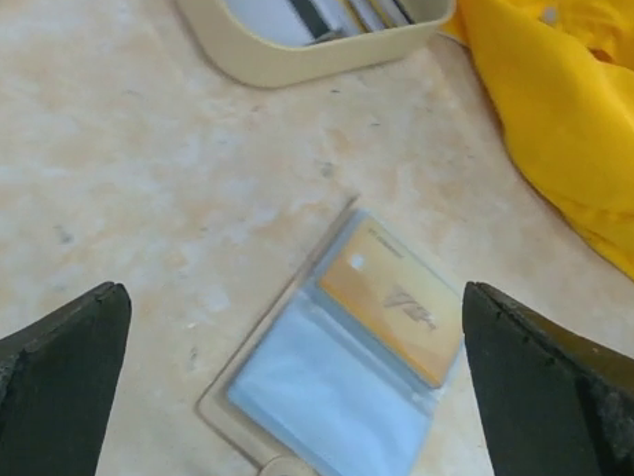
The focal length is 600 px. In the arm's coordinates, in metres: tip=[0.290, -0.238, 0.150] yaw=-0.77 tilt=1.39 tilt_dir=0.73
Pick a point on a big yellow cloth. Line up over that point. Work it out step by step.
Big yellow cloth: at (596, 72)
Going straight down, the gripper lands at: (173, 408)
Error right in the image ~ 0.242 m
Error up in the image ~ 0.220 m
Image right, in the arm's axes = (cos(yaw), sin(yaw)) = (cos(-0.77), sin(-0.77)) = (0.718, -0.696)
Image up, in the arm's axes = (-sin(yaw), cos(yaw)) = (0.696, 0.718)
Move = error right * image right + error up * image up = 0.242 * (0.718, -0.696) + 0.220 * (0.696, 0.718) = (0.327, -0.010) m
Target = tip + move = (0.290, -0.238) + (0.327, -0.010) = (0.617, -0.248) m
Distance to move = sqrt(0.327**2 + (-0.010)**2) = 0.327 m
Lined up already (within 0.02 m)? 0.327 >= 0.02, so no
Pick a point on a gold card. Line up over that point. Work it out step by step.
Gold card: at (392, 306)
Going straight down, the gripper lands at: (173, 408)
Error right in the image ~ 0.111 m
Error up in the image ~ 0.061 m
Image right, in the arm's axes = (cos(yaw), sin(yaw)) = (cos(-0.77), sin(-0.77)) = (0.718, -0.696)
Image up, in the arm's axes = (-sin(yaw), cos(yaw)) = (0.696, 0.718)
Move = error right * image right + error up * image up = 0.111 * (0.718, -0.696) + 0.061 * (0.696, 0.718) = (0.122, -0.033) m
Target = tip + move = (0.290, -0.238) + (0.122, -0.033) = (0.412, -0.271) m
Distance to move = sqrt(0.122**2 + (-0.033)**2) = 0.126 m
Lined up already (within 0.02 m)? 0.126 >= 0.02, so no
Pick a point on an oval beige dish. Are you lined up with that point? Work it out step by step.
Oval beige dish: at (307, 62)
Going straight down, the gripper lands at: (173, 408)
Error right in the image ~ 0.051 m
Error up in the image ~ 0.193 m
Image right, in the arm's axes = (cos(yaw), sin(yaw)) = (cos(-0.77), sin(-0.77)) = (0.718, -0.696)
Image up, in the arm's axes = (-sin(yaw), cos(yaw)) = (0.696, 0.718)
Move = error right * image right + error up * image up = 0.051 * (0.718, -0.696) + 0.193 * (0.696, 0.718) = (0.171, 0.103) m
Target = tip + move = (0.290, -0.238) + (0.171, 0.103) = (0.461, -0.135) m
Distance to move = sqrt(0.171**2 + 0.103**2) = 0.200 m
Lined up (within 0.02 m)? 0.200 >= 0.02, so no
